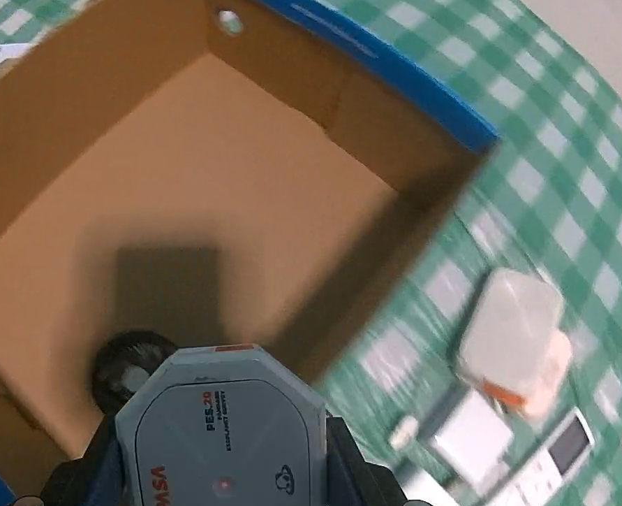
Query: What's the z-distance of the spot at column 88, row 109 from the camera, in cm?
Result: about 27.0 centimeters
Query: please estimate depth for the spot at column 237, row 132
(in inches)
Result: about 12.3 inches
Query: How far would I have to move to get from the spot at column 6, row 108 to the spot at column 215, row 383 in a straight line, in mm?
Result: about 233 millimeters
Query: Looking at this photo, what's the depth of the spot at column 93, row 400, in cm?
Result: about 24.2 centimeters
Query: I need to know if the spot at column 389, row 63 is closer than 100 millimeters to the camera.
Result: no
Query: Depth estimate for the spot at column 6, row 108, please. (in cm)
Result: about 20.8 centimeters
